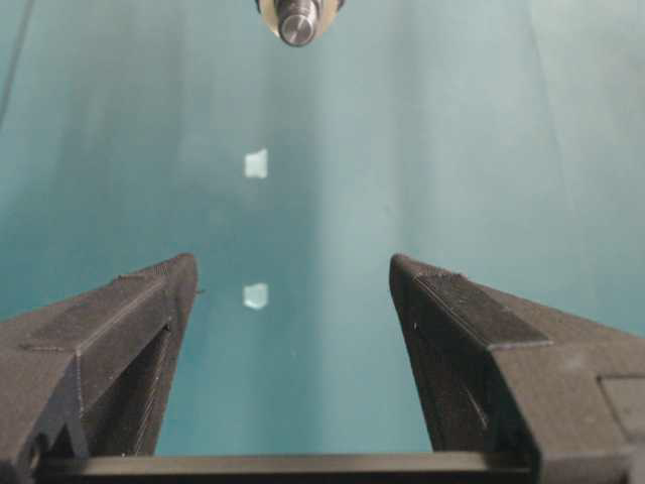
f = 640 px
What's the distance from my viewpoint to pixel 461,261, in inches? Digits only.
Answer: 12.0
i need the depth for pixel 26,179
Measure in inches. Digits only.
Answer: 11.9
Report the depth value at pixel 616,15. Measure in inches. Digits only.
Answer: 15.1
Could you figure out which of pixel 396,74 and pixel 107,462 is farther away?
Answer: pixel 396,74
